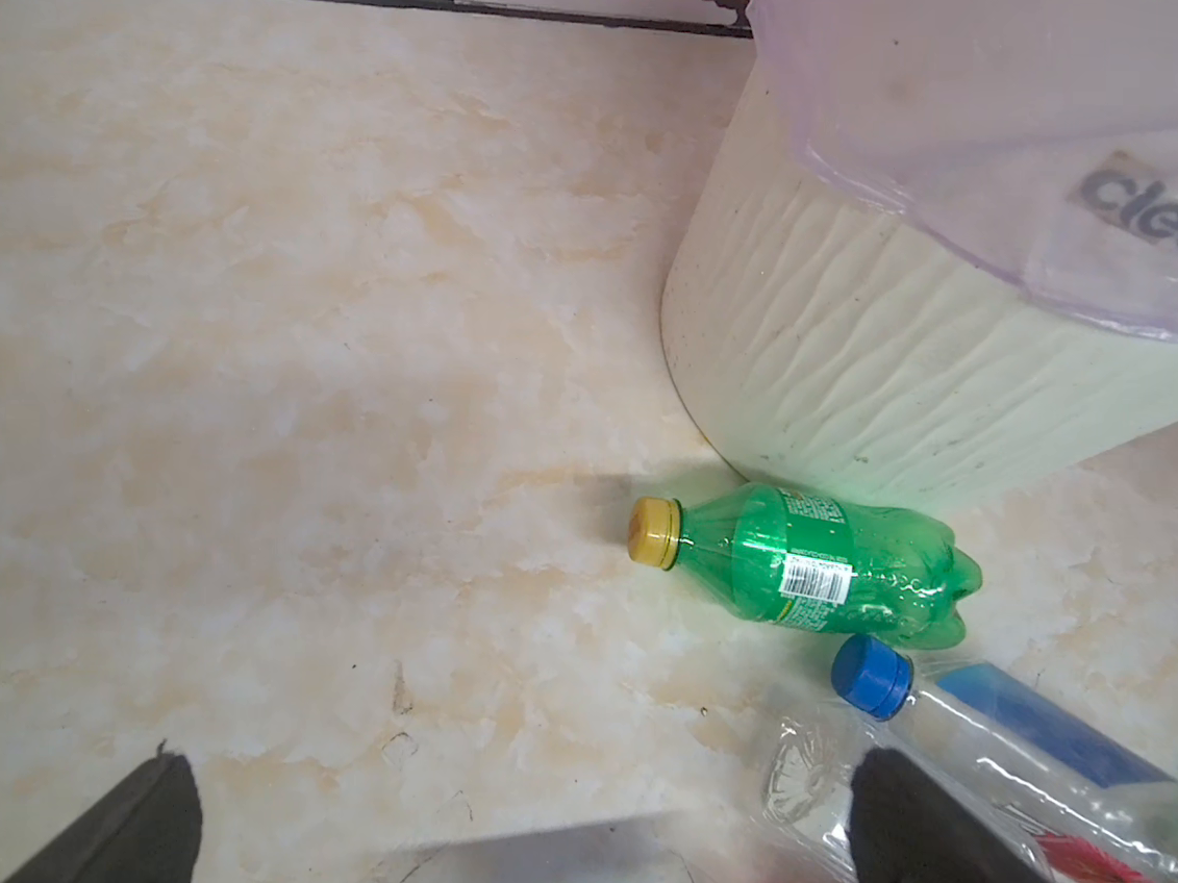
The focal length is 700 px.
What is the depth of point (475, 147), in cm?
47.3
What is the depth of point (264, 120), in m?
0.455
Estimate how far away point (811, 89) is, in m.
0.224
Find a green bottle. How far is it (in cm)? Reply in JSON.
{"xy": [822, 565], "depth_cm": 31.0}
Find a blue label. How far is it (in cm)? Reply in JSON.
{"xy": [981, 686], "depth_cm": 32.9}
